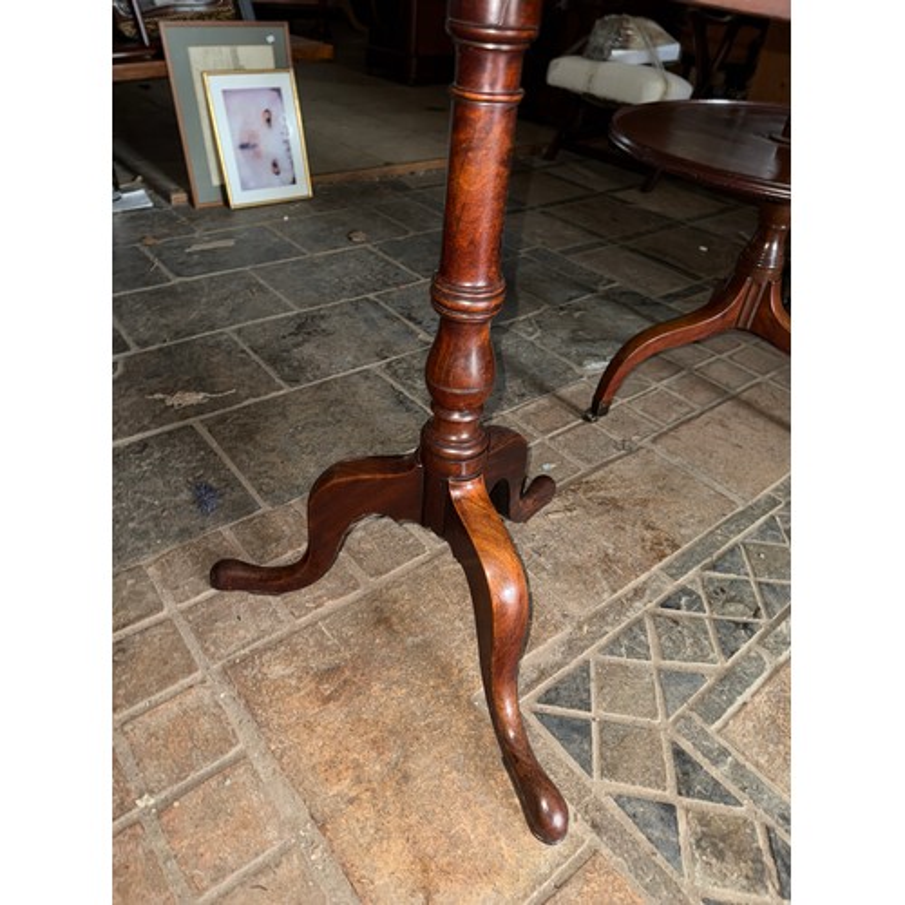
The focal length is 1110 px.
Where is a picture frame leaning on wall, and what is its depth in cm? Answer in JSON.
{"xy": [192, 95], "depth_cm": 249.8}
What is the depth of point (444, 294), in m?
1.224
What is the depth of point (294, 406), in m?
1.853
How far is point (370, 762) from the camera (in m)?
1.321
